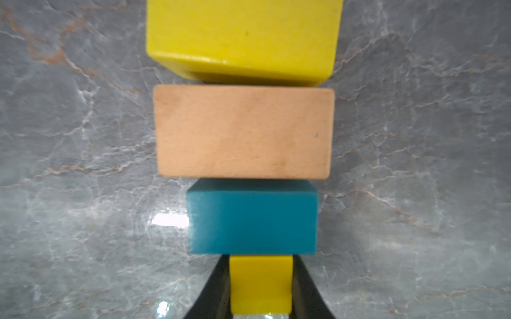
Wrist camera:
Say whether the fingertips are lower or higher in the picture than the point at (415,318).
higher

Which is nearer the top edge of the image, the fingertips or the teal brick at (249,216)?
the teal brick at (249,216)

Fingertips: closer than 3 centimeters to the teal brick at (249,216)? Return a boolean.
false

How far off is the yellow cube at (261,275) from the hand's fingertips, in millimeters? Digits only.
24

